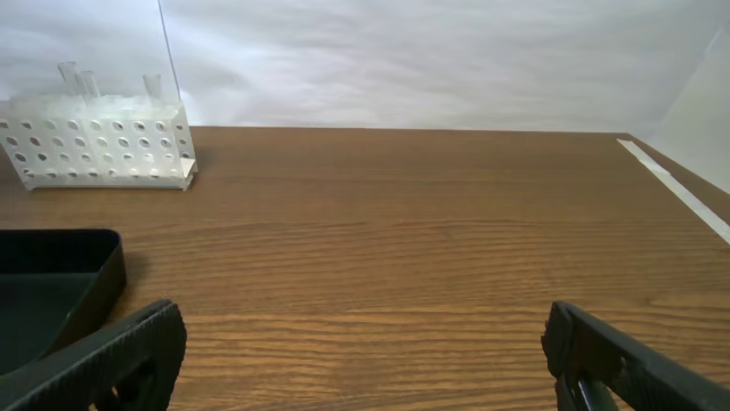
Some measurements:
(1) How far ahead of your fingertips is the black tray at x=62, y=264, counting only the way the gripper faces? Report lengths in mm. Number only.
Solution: 150
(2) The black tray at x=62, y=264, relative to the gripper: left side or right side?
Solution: left
